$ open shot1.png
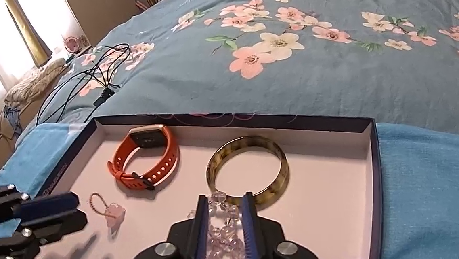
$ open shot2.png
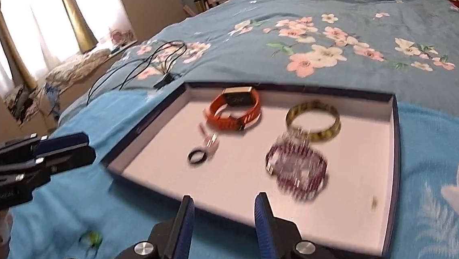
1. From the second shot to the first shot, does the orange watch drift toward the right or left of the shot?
left
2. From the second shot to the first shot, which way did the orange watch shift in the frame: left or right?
left
